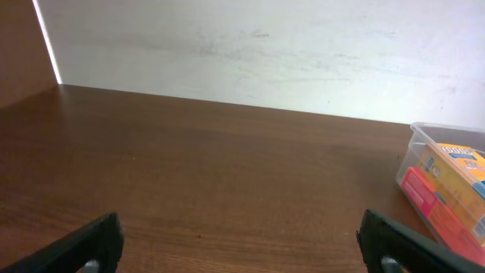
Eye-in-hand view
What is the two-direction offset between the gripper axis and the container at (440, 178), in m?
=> Move the gripper 0.260 meters right and 0.119 meters down.
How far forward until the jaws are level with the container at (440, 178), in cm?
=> The container at (440, 178) is 19.6 centimeters ahead.
